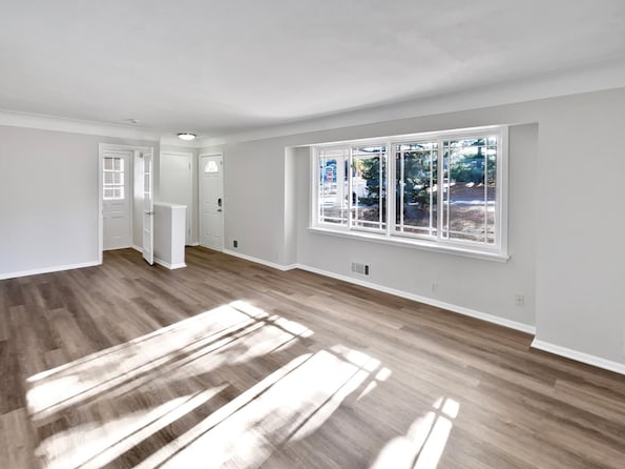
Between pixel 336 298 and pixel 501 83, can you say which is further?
pixel 336 298

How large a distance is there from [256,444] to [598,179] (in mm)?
3302

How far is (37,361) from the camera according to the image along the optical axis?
2.90 m

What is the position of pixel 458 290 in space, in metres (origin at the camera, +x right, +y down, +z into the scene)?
(1.70, 0.65, 4.19)

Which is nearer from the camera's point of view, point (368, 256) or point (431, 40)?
point (431, 40)

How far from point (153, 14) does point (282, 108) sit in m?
2.61

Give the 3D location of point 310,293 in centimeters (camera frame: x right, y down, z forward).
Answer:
(-3, 81, 486)

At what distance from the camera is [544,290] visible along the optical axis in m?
3.34

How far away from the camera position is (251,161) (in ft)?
21.6

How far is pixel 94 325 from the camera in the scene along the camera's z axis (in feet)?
12.0

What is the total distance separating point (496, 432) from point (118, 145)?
6766mm

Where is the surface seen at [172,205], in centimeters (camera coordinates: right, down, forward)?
(-239, -49, 604)

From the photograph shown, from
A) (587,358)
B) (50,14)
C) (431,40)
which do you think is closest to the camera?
(50,14)

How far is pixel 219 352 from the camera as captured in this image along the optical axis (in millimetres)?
3130

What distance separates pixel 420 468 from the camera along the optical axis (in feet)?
6.18

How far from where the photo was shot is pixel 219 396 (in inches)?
97.6

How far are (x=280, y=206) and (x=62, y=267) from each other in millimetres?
3750

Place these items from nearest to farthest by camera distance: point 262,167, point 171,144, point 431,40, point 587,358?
1. point 431,40
2. point 587,358
3. point 262,167
4. point 171,144

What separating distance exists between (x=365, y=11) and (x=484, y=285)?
310 cm

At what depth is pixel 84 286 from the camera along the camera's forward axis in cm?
496

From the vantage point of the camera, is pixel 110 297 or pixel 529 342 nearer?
pixel 529 342

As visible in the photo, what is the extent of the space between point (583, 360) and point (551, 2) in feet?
9.18

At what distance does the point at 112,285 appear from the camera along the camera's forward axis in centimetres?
503
